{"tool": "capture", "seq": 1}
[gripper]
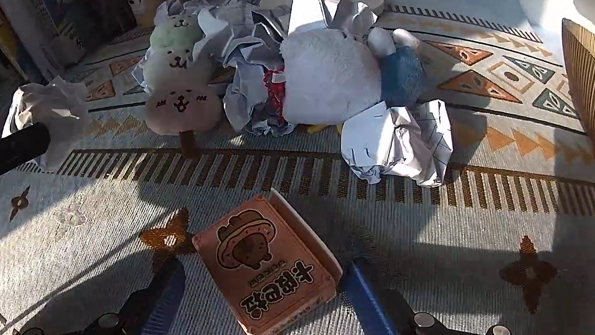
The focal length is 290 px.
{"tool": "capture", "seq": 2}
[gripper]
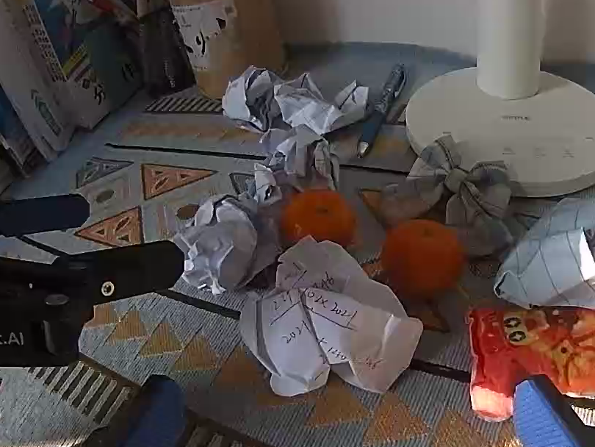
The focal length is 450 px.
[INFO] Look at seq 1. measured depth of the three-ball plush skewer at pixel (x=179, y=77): 186 mm
